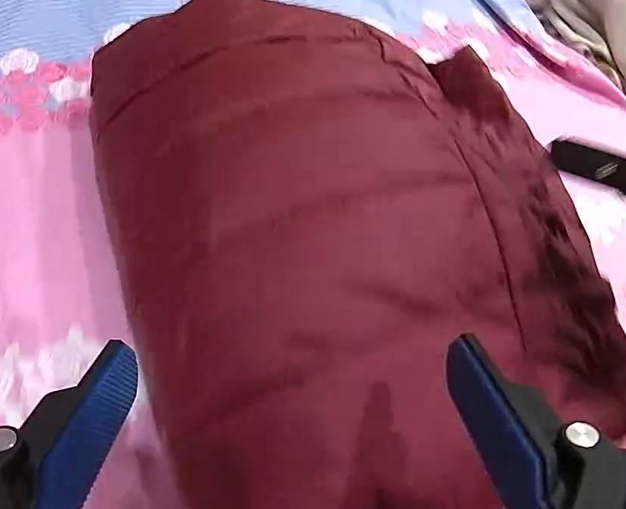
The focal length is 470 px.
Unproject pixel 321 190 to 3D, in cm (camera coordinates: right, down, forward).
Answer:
(0.4, -2.8, 20.4)

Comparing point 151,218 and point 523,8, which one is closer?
point 151,218

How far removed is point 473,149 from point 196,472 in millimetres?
216

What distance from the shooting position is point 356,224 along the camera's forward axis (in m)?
0.200

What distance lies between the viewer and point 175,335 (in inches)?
7.49

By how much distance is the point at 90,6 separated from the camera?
380mm

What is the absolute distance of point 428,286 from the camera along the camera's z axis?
0.198 meters

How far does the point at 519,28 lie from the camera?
1.867 ft

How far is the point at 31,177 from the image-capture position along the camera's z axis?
10.72 inches

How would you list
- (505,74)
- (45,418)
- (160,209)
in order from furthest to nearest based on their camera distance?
(505,74) > (160,209) > (45,418)

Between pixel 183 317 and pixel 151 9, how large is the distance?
35.9 centimetres

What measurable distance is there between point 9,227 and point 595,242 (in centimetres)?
45.0

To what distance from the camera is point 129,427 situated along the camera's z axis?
0.200 m

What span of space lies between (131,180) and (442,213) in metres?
0.160

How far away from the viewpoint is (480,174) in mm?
239

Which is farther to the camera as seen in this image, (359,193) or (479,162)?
(479,162)

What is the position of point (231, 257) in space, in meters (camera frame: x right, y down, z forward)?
(-0.034, 0.001, 0.192)

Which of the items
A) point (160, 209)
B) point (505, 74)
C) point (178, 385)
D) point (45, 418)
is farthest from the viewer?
point (505, 74)

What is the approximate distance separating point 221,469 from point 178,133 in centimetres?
16.0

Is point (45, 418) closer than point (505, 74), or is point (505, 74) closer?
point (45, 418)

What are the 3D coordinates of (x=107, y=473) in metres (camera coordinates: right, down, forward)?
(-0.091, 0.102, 0.182)

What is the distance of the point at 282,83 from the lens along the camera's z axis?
0.750 ft

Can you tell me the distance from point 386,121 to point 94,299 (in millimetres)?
182
